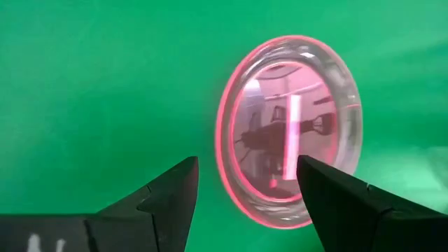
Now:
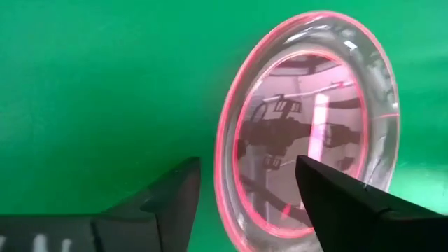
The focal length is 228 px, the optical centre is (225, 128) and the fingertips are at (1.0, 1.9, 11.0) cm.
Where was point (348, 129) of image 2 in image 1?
[321, 119]
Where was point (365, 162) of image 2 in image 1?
[336, 147]
